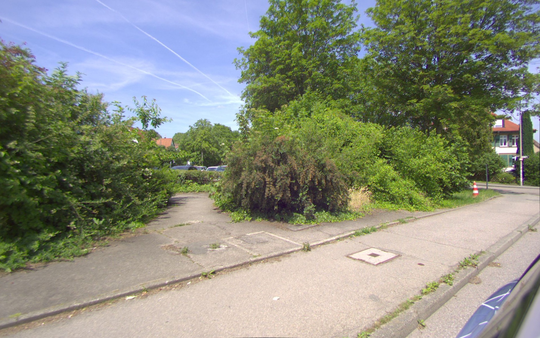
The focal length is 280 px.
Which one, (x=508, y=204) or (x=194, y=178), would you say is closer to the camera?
(x=508, y=204)

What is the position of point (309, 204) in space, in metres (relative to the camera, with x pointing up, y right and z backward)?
(-0.96, 1.12, -7.29)

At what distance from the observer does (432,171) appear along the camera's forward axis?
9.77 meters

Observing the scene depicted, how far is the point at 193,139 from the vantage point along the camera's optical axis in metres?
77.3

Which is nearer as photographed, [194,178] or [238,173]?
[238,173]

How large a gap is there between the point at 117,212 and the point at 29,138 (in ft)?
6.38

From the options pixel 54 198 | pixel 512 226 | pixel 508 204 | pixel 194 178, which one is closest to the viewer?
pixel 54 198

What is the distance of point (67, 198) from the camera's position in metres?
4.59

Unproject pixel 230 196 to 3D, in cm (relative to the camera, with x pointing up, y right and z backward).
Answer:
(-77, -93, -719)

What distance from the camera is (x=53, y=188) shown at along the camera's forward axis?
5.00m

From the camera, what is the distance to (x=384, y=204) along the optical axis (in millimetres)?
8580

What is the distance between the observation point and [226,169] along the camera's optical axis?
725 centimetres

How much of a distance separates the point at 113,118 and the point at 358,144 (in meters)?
8.72

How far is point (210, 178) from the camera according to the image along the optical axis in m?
6.82

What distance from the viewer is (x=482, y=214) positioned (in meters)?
8.06

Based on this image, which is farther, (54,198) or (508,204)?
(508,204)

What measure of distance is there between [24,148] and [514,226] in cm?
977

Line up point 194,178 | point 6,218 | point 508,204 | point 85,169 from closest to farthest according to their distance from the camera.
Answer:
1. point 6,218
2. point 85,169
3. point 508,204
4. point 194,178

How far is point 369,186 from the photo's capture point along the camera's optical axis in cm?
991

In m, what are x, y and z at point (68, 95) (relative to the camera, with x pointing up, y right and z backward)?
(1.41, -4.15, -5.87)

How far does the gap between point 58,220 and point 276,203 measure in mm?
4285

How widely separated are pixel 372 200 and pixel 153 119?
8378mm

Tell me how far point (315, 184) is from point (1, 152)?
579cm
